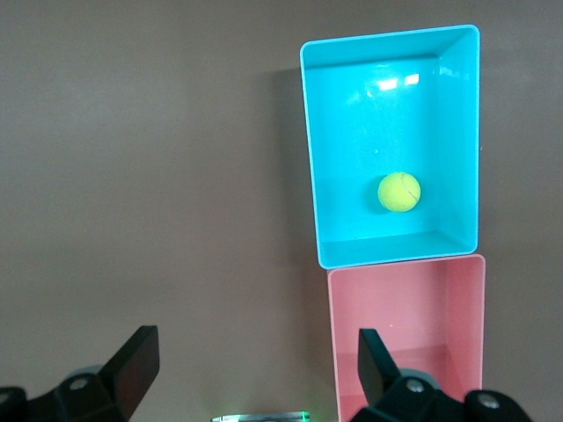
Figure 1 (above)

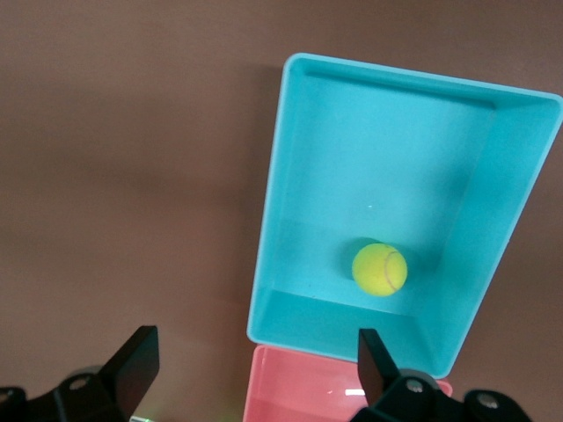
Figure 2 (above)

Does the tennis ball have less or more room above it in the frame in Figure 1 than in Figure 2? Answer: Less
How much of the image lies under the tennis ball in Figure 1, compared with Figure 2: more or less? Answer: More
